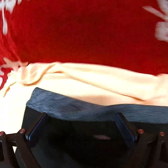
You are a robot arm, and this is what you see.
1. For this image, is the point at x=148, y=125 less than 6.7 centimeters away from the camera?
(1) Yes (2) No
(2) No
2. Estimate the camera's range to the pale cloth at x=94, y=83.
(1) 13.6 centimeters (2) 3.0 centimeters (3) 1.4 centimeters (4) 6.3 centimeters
(1) 13.6 centimeters
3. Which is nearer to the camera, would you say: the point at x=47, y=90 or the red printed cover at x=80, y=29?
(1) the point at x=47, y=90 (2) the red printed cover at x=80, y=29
(2) the red printed cover at x=80, y=29
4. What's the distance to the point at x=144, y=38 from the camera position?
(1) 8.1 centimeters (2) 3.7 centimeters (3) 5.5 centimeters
(1) 8.1 centimeters
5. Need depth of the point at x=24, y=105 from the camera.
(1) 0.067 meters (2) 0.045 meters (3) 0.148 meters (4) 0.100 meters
(3) 0.148 meters
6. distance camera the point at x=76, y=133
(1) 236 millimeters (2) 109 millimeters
(2) 109 millimeters
